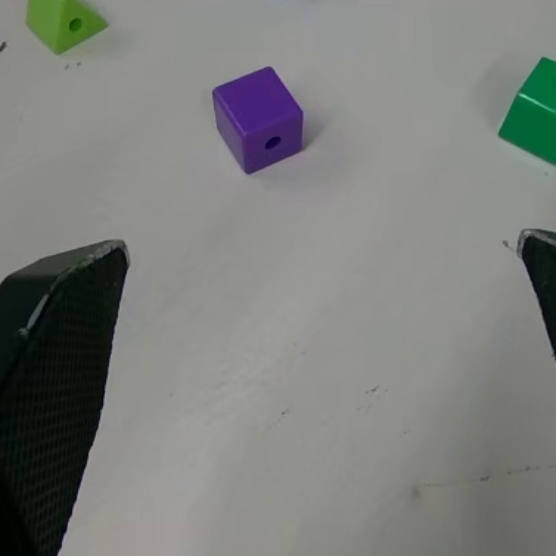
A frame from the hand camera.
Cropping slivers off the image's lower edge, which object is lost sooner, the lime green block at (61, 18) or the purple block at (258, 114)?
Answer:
the purple block
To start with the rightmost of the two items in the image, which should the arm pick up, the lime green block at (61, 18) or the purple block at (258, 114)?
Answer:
the purple block
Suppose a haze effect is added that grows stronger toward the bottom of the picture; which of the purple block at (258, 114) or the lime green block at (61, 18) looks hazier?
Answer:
the purple block
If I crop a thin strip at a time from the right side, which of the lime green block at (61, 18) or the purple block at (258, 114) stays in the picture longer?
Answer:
the lime green block
